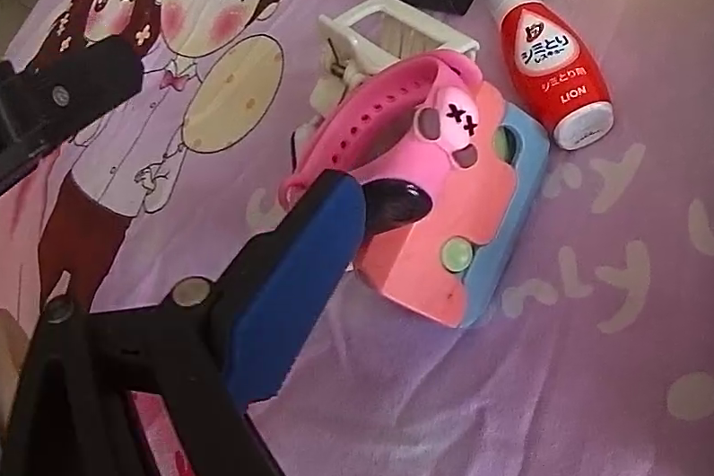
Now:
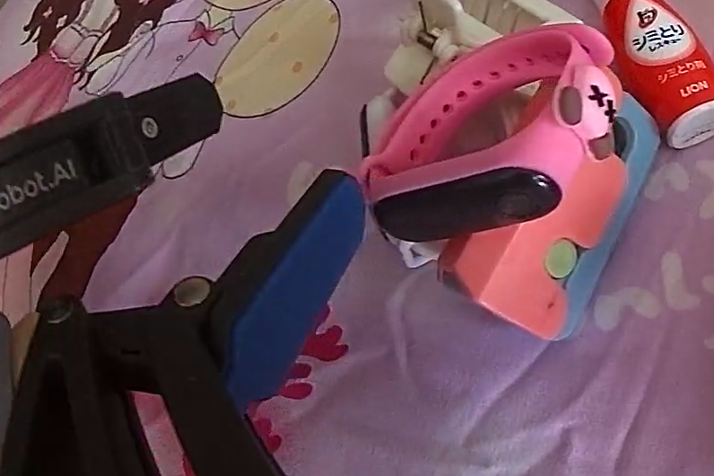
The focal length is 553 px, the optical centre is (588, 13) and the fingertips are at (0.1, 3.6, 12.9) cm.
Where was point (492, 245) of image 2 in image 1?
[390, 245]
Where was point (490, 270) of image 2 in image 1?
[389, 267]
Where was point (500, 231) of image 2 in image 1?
[395, 232]
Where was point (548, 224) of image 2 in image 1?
[437, 225]
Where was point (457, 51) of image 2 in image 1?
[362, 79]
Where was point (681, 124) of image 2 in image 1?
[564, 128]
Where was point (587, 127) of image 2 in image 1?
[448, 141]
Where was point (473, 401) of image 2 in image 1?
[401, 386]
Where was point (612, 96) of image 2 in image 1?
[471, 111]
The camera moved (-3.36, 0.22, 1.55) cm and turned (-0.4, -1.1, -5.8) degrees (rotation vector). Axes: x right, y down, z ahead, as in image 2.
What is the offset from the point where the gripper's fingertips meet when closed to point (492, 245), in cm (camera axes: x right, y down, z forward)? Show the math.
Same point in image 1: (390, 245)
Lens distortion: too large to triangulate
Depth ≈ 11.4 cm
Right of the camera ≈ -2.1 cm
Down from the camera ≈ 5.1 cm
Offset = (right, down, depth) - fingertips = (-2.1, 5.1, 11.4) - (0.1, 3.6, 12.9) = (-2.2, 1.5, -1.5) cm
If I closed now, would that point be between the fingertips? maybe
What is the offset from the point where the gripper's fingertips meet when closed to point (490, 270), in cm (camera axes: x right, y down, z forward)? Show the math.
Same point in image 1: (389, 267)
Lens distortion: too large to triangulate
Depth ≈ 11.1 cm
Right of the camera ≈ -2.2 cm
Down from the camera ≈ 5.6 cm
Offset = (right, down, depth) - fingertips = (-2.2, 5.6, 11.1) - (0.1, 3.6, 12.9) = (-2.3, 2.0, -1.8) cm
If I closed now, would that point be between the fingertips? maybe
